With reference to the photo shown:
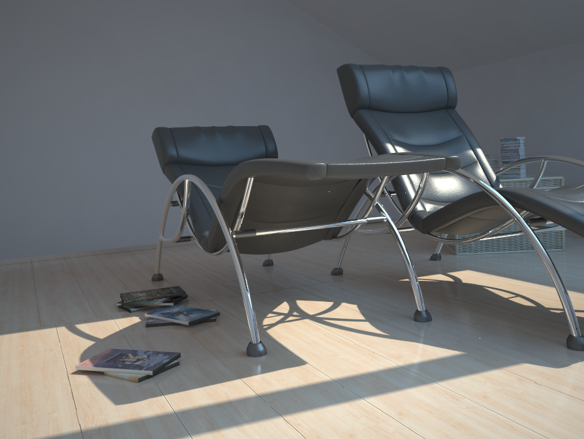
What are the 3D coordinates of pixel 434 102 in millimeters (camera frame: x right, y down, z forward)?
(856, -705, 3458)

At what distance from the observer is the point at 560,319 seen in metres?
2.36

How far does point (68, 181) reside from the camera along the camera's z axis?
488 cm

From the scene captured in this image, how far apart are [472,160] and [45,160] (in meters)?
3.42

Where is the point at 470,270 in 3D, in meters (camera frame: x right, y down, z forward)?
(1.08, 0.30, 3.47)

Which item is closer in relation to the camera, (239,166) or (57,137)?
(239,166)

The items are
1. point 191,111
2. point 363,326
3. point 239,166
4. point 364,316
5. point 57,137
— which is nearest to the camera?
point 239,166

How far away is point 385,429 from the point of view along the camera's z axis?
1490mm

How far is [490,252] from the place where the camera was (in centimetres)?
399

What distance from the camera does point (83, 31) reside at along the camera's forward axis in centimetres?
485

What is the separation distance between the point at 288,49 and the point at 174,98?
1241mm

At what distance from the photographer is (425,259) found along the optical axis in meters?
3.93

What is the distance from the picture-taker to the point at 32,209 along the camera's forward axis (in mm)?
4783

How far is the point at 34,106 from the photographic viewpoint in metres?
4.74

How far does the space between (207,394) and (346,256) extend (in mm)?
2535

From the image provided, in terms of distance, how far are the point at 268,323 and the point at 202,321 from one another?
0.31 m

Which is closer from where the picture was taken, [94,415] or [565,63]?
[94,415]

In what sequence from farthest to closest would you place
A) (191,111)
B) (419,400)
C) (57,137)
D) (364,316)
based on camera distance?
(191,111)
(57,137)
(364,316)
(419,400)

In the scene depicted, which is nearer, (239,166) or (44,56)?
(239,166)

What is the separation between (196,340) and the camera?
2.37 meters

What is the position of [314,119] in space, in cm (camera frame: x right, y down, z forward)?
(23, -101, 581)

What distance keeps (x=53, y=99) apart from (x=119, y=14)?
3.04 feet

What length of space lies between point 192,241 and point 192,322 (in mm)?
2858
